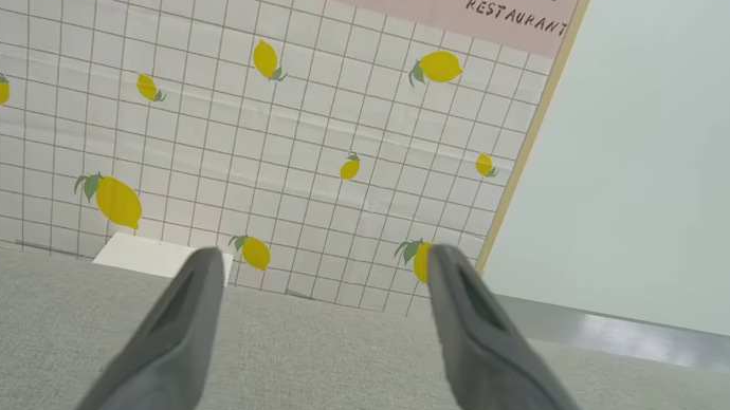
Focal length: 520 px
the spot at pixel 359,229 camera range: 92 cm
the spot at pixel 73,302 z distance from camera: 34 cm
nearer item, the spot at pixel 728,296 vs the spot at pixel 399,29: the spot at pixel 399,29
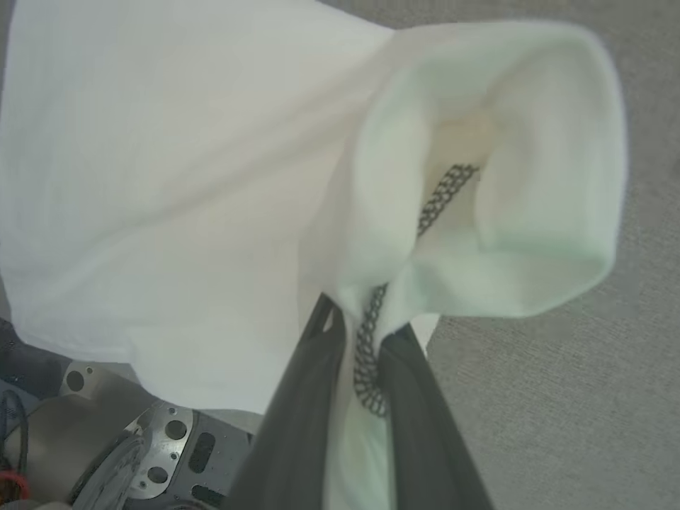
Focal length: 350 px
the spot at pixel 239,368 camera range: 19 cm
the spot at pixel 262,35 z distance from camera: 16 cm
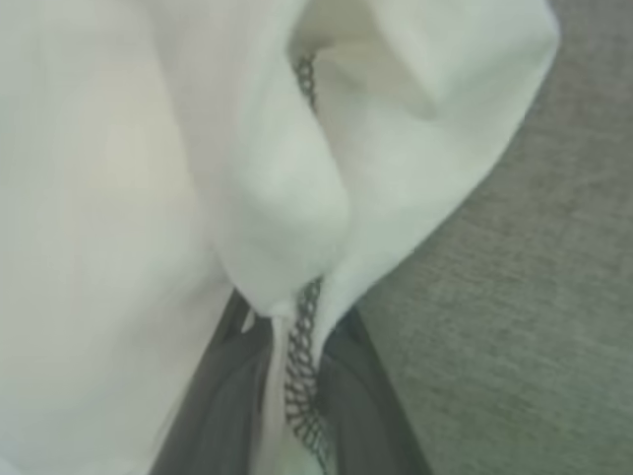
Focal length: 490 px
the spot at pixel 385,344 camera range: 9 cm
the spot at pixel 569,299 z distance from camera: 8 cm
